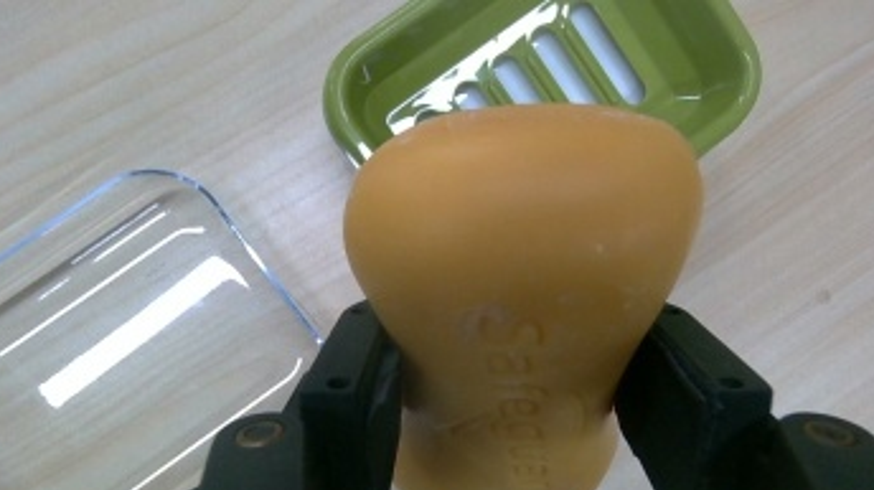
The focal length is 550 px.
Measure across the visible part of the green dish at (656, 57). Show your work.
True size: about 13.9 cm
Edge pixels: (325, 84), (759, 68)
Size in pixels = sqrt((759 - 325)^2 + (84 - 68)^2) = 434 px
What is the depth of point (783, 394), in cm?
23.0
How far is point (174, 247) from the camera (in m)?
0.194
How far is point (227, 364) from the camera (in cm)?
19.9
